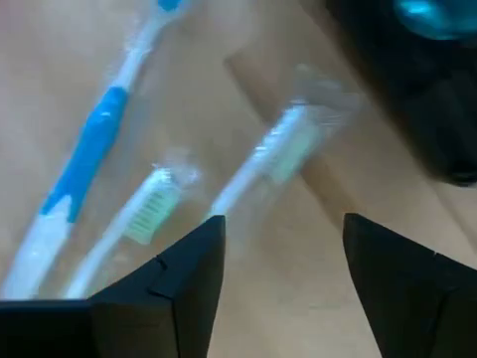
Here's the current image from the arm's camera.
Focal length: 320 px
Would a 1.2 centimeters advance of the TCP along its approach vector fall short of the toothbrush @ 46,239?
yep
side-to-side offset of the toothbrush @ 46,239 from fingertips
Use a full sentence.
Measured left/right from the fingertips, the toothbrush @ 46,239 sits 10.4 centimeters to the left.
